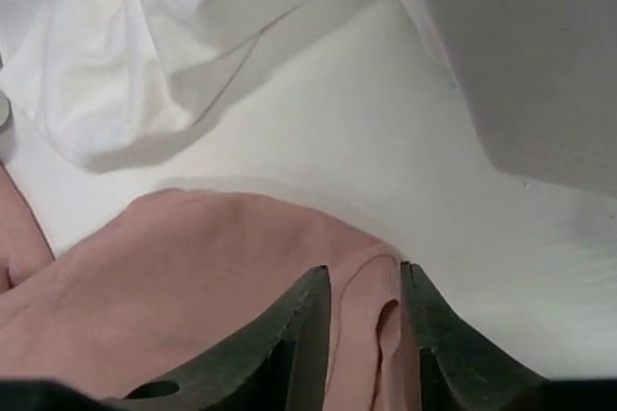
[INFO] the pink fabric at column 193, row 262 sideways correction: 79 millimeters to the left
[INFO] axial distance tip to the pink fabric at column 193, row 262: 65 millimeters
